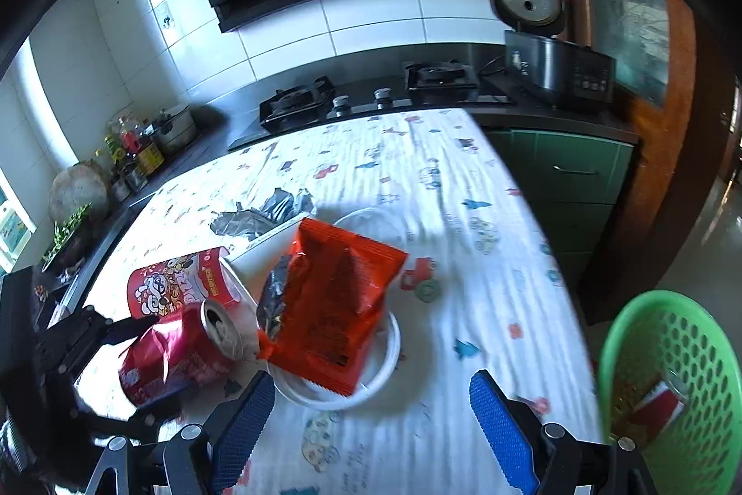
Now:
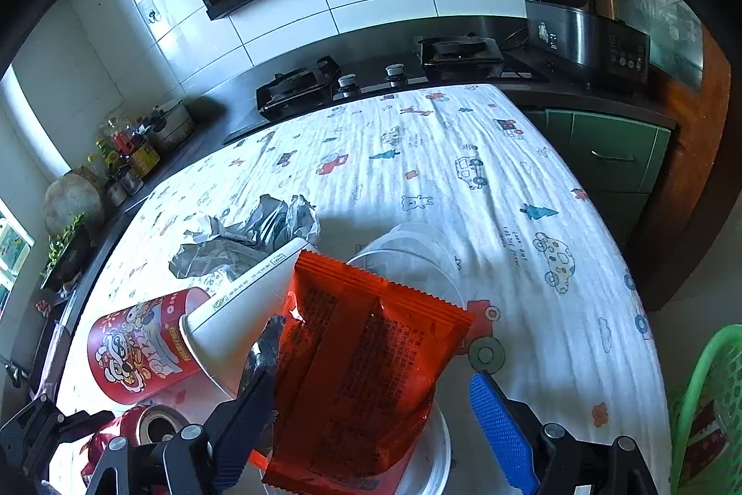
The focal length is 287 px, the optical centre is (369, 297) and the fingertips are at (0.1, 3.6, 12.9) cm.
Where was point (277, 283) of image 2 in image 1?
[288, 236]
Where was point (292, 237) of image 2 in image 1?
[298, 214]
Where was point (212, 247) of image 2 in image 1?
[244, 215]
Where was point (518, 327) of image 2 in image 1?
[451, 273]
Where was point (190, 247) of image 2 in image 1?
[228, 214]
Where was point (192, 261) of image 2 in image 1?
[228, 223]
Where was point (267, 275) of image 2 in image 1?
[281, 232]
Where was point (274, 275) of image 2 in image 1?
[285, 232]
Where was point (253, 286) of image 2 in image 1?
[272, 237]
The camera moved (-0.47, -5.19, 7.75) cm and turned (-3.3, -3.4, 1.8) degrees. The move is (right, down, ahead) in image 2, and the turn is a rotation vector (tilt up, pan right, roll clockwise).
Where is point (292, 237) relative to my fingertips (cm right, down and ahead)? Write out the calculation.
In image 1: (298, 214)
Lens distortion: small
Corrected for the turn = (298, 214) rotated by (3.3, 3.4, -1.8) degrees = (312, 199)
Shift in y = 199 − 237 = -38 px
Pixels from centre = 199 − 297 = -98 px
Depth = (focal length × move down − pixels from centre × move ahead) / shift = (287 × (-5.19) − (-98) × 7.75) / (-38) = (-1489.53 − (-759.5)) / (-38) = -730.03 / (-38) = 19.2 cm
Right of the camera ≈ -5.4 cm
Down from the camera ≈ -4.2 cm
Offset = (right, down, depth) − fingertips = (-5.4, -4.2, 19.2) − (0.1, 3.6, 12.9) = (-5.5, -7.8, 6.3) cm
Would closing now pinch that exact spot? no
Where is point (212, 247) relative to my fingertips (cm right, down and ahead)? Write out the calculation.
In image 1: (244, 215)
Lens distortion: significant, but it mostly cancels in the depth
Corrected for the turn = (244, 215) rotated by (3.3, 3.4, -1.8) degrees = (259, 203)
Shift in x = 259 − 212 = 47 px
Pixels from centre = 259 − 369 = -110 px
Depth = (focal length × move right − pixels from centre × move ahead) / shift = (287 × (-0.47) − (-110) × 7.75) / 47 = (-134.89 − (-852.5)) / 47 = 717.61 / 47 = 15.3 cm
Right of the camera ≈ -9.5 cm
Down from the camera ≈ -3.0 cm
Offset = (right, down, depth) − fingertips = (-9.5, -3.0, 15.3) − (0.1, 3.6, 12.9) = (-9.6, -6.6, 2.4) cm
Would closing now pinch that exact spot? no
